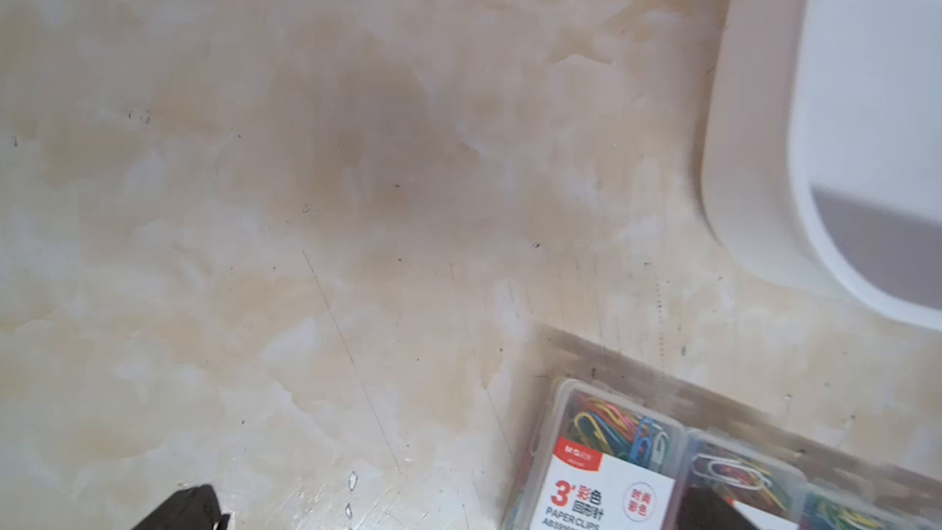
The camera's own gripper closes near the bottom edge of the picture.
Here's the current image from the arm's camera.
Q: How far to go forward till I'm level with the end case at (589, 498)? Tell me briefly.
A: Estimated 5.6 centimetres.
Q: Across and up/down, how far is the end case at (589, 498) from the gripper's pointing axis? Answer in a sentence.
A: The gripper should go 5.4 centimetres right and 6.7 centimetres down.
